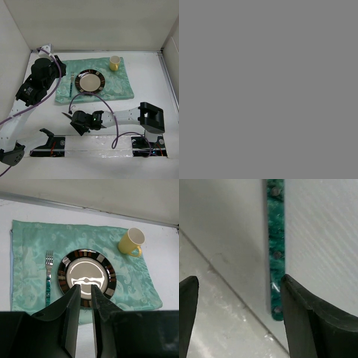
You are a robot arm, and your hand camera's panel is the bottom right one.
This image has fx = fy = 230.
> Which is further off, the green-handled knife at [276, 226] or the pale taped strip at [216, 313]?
The pale taped strip
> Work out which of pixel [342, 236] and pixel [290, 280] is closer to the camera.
Pixel [290, 280]
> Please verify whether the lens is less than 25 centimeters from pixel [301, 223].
Yes
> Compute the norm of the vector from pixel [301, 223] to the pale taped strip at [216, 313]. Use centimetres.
10.4 centimeters
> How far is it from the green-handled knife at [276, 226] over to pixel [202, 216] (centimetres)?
5.7 centimeters
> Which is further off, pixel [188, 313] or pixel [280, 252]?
Pixel [280, 252]
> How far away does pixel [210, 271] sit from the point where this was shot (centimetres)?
18.7 centimeters
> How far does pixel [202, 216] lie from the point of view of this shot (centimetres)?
16.9 centimeters
